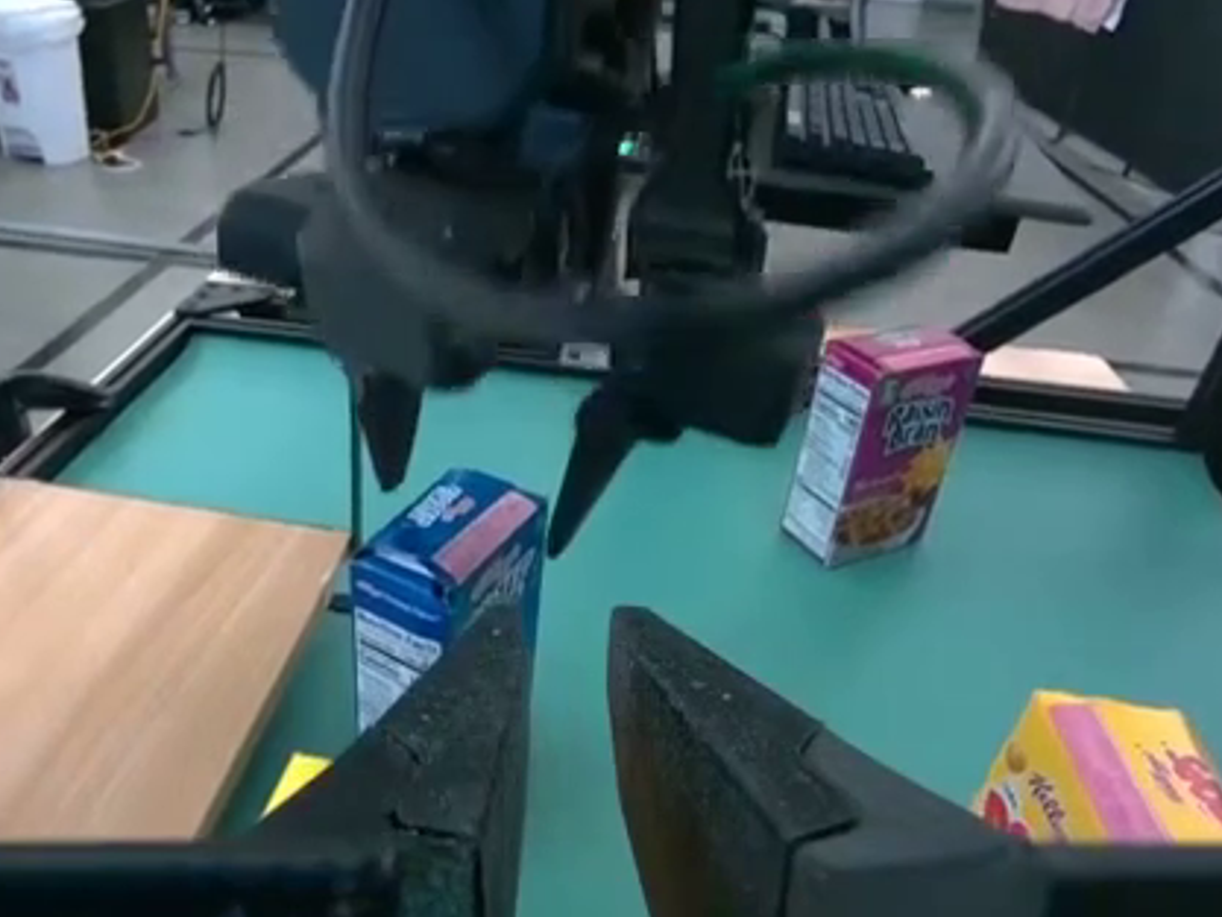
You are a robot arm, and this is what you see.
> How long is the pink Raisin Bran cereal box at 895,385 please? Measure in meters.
0.129m
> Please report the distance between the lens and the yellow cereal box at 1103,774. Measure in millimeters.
254mm
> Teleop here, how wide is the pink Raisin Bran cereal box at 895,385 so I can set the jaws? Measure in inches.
3.2in
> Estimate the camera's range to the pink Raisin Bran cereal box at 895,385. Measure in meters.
0.473m
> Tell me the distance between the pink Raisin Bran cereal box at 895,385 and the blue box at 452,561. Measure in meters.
0.278m
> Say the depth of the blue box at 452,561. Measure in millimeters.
314mm
